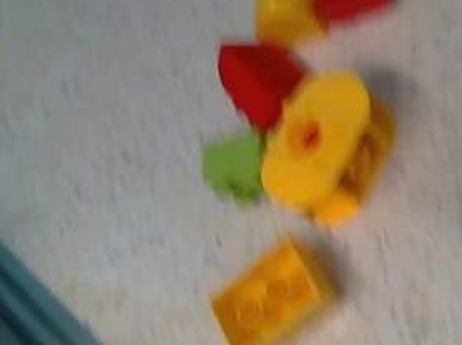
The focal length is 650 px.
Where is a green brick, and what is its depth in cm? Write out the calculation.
Location: (235, 160)
Edges: (233, 138), (233, 198)
Size in pixels = 198 - 138 = 60 px
True size ≈ 2.8 cm
Distance = focal length * true size / size in pixels = 650 * 2.8 / 60 = 30.3 cm
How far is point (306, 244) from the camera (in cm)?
29.8
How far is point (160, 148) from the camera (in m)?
0.359
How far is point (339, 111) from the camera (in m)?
0.272
